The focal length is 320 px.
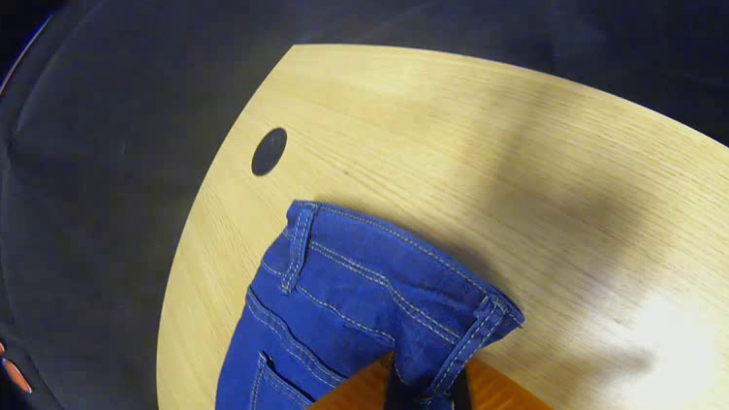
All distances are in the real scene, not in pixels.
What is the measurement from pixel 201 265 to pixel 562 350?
1.253 ft

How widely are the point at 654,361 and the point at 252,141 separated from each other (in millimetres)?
409

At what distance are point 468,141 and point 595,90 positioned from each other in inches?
3.42

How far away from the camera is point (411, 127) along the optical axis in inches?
7.98

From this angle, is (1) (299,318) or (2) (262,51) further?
(2) (262,51)

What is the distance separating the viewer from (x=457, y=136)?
0.583 ft

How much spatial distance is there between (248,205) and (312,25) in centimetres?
30.5

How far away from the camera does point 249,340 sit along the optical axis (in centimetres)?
20.2

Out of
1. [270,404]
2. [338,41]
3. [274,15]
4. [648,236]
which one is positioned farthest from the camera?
[338,41]

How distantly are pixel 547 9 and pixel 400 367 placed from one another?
0.568 m

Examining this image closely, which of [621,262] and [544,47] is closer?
[621,262]

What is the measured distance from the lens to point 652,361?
73 mm

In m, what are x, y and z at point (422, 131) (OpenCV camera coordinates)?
(0.036, -0.055, 0.196)

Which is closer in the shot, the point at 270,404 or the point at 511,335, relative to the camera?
the point at 511,335

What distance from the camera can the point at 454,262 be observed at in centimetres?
13.2

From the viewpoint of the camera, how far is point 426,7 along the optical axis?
367 millimetres

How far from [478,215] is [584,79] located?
56.3 cm

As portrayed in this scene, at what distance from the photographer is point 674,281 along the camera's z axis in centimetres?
8.0

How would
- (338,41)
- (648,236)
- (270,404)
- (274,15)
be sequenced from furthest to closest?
(338,41) → (274,15) → (270,404) → (648,236)

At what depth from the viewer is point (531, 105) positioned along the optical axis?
0.153m

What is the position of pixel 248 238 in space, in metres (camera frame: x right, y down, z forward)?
(-0.113, 0.034, 0.285)

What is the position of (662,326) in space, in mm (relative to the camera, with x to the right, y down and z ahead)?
(126, 57, 76)

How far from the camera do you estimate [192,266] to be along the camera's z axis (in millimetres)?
365
